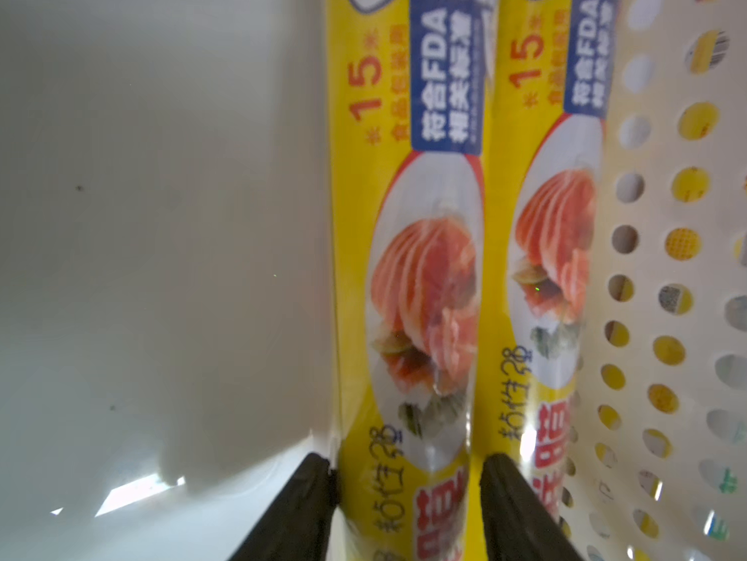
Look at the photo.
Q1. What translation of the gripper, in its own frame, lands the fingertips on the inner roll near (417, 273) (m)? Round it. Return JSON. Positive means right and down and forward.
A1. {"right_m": 0.00, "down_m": -0.06, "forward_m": -0.01}

